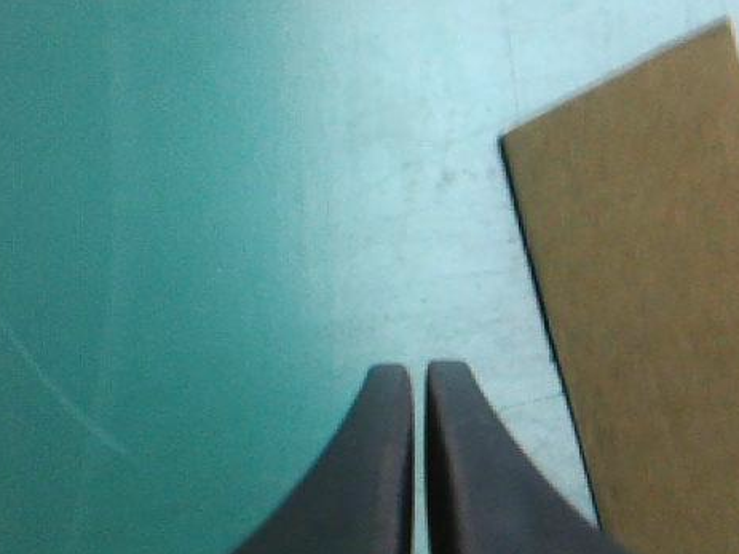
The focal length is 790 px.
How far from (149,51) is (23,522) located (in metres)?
0.17

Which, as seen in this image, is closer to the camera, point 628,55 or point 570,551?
point 570,551

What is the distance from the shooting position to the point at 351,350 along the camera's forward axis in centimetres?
29.5

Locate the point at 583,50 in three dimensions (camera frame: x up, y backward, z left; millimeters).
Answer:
(94, -317, -88)

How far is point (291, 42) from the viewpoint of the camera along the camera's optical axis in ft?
0.99

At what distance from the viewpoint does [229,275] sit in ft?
0.96

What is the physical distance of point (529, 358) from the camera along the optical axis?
0.30m

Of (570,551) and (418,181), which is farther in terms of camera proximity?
(418,181)

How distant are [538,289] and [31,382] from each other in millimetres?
184

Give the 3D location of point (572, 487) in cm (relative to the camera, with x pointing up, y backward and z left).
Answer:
(-7.8, -29.9, -7.6)

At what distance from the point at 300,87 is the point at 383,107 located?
0.03 meters

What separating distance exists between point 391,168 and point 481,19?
73 mm

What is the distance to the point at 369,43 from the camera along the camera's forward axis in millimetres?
307

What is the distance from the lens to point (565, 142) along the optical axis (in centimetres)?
28.8

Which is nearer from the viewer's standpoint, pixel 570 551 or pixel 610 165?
pixel 570 551

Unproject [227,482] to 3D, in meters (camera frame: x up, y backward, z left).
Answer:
(-0.071, -0.286, 0.049)

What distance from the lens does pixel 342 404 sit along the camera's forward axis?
11.51 inches

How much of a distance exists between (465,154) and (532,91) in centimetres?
3.9

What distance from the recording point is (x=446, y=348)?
0.981ft

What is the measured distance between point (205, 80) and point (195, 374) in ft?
0.36

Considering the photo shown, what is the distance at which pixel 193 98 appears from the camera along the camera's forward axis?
0.30 meters
